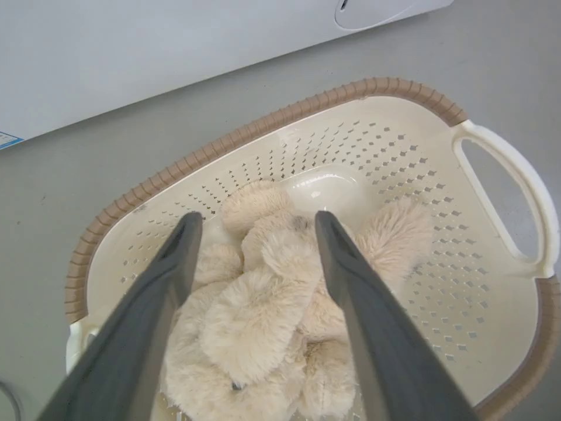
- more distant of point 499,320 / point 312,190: point 312,190
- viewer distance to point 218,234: 31.7 cm
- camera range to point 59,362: 31.8 cm
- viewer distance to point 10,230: 32.5 cm
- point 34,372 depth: 31.6 cm
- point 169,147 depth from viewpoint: 33.8 cm
